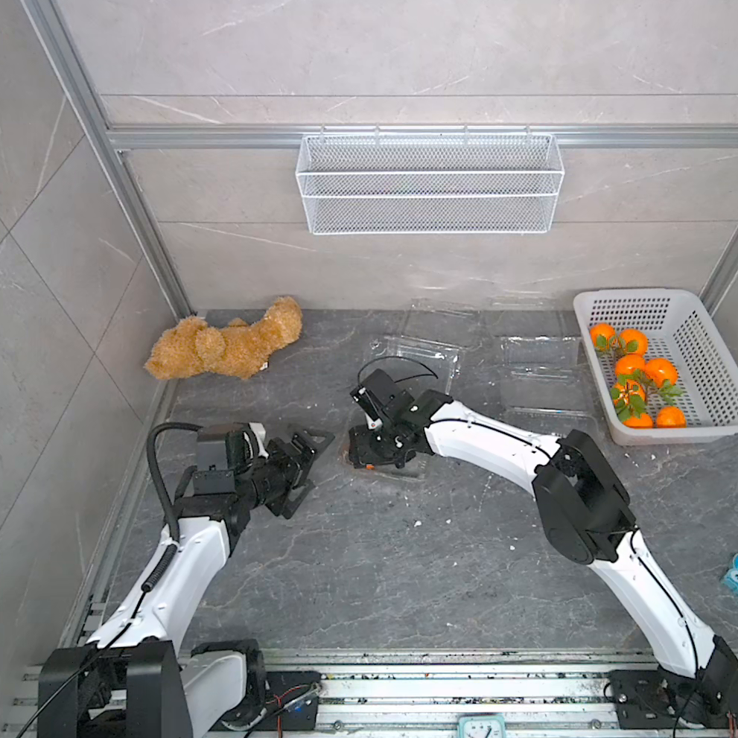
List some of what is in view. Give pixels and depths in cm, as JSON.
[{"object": "orange in far container", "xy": [667, 416], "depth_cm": 98.4}, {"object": "brown teddy bear", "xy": [195, 345], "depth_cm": 98.8}, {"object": "white plastic basket", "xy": [661, 369], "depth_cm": 104.8}]
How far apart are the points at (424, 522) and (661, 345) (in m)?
0.645
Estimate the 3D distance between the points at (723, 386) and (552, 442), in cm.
57.0
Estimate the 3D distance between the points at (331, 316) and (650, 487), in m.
0.744
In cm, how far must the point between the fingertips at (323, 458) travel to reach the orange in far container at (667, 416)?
61.7
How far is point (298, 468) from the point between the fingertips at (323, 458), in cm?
11.2
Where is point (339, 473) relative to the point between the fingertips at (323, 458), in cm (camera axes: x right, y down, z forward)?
0.8, 4.8, 11.4
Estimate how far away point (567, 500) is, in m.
0.594
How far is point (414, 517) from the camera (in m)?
0.926
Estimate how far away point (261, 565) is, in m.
0.874
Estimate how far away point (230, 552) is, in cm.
61.6
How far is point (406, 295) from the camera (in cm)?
122.8
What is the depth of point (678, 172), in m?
1.008
